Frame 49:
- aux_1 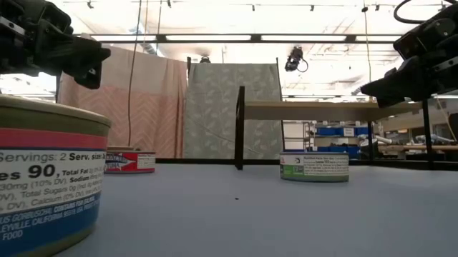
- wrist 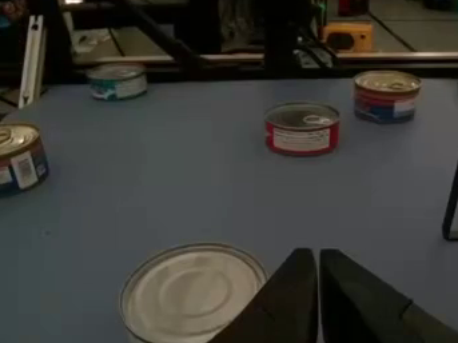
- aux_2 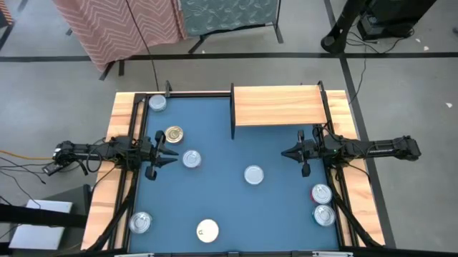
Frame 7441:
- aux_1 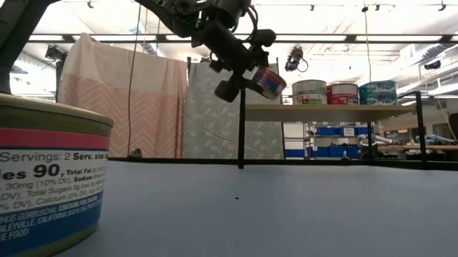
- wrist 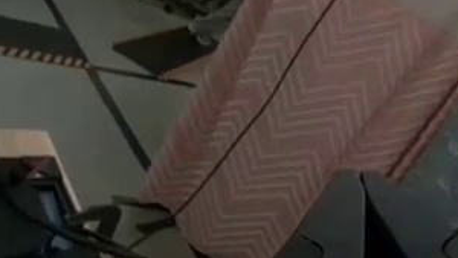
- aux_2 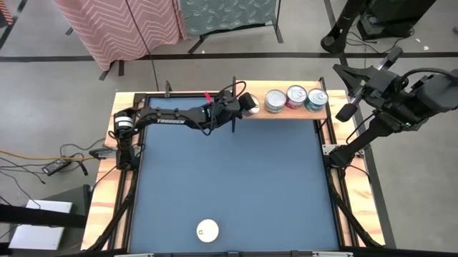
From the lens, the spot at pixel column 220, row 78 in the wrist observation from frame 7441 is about 208 cm away.
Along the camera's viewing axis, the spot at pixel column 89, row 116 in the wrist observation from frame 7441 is 282 cm out.
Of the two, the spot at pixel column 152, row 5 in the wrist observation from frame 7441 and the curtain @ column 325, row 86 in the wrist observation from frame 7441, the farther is the spot at pixel column 152, row 5 in the wrist observation from frame 7441.
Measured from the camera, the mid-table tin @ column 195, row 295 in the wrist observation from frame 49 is 24 cm away.
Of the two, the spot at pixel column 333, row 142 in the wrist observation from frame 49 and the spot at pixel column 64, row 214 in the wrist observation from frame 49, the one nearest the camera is the spot at pixel column 64, row 214 in the wrist observation from frame 49.
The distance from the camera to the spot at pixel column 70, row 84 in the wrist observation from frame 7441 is 300 cm.
